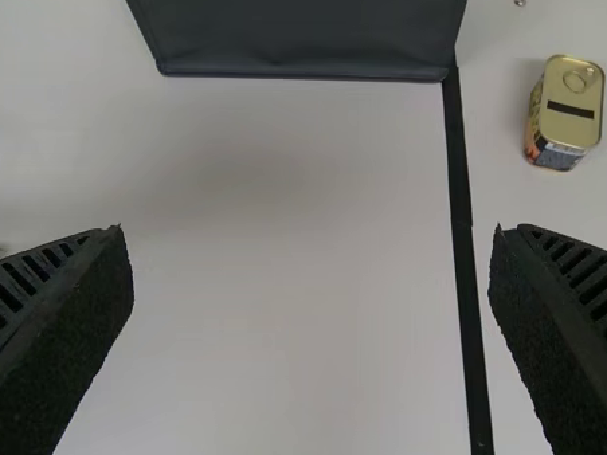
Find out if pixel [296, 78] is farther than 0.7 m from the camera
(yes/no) No
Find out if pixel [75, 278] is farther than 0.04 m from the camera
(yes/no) Yes
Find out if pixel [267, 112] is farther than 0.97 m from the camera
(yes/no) No
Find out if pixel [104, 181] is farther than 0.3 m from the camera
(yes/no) Yes
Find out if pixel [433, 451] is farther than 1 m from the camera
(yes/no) No
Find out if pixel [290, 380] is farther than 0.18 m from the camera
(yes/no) Yes
